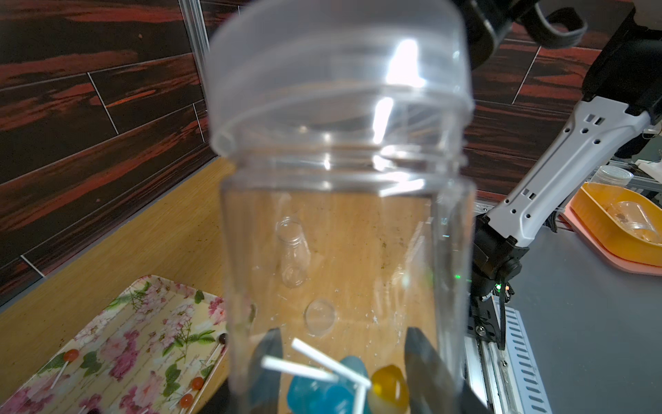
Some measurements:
Tell which is farther away: the spot at pixel <90, 93> or the spot at pixel <478, 382>.
spot at pixel <90, 93>
I need to know: is the spot at pixel <64, 62> over 69 centimetres from the camera? Return a boolean.
False
Depth estimate for the spot at pixel <166, 91>, please. [cm] Just the number.
56.5
In this picture, how far from the camera is the spot at pixel <81, 78>? [cm] Just the number.
40.9
what depth is the spot at pixel <473, 356> at
[cm] Just the number.
37.6
